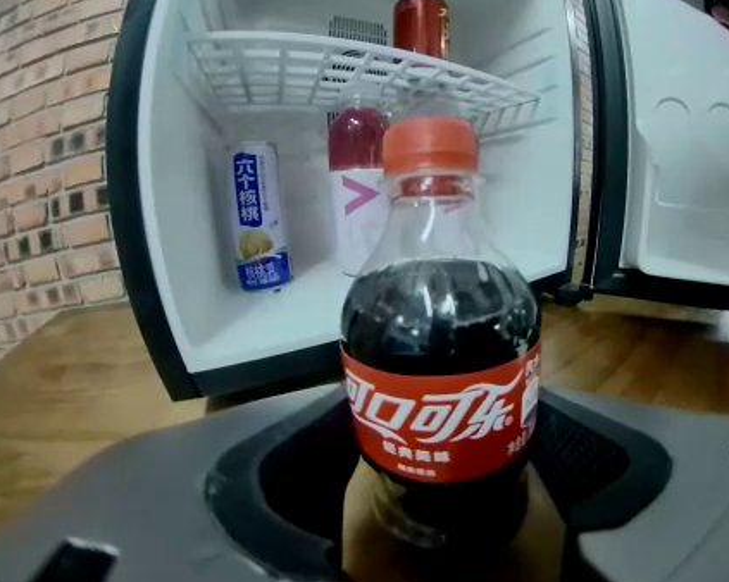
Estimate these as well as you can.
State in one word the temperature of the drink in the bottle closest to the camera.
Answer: Unknown
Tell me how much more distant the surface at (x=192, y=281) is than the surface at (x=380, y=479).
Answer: 0.084 m
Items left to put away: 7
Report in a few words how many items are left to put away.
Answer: 7 items
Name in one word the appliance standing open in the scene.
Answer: Fridge
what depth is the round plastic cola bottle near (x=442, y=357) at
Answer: 0.070 m
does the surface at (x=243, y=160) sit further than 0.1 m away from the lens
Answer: yes
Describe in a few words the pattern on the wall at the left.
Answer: Brick pattern
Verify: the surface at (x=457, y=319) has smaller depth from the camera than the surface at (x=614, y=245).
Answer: yes
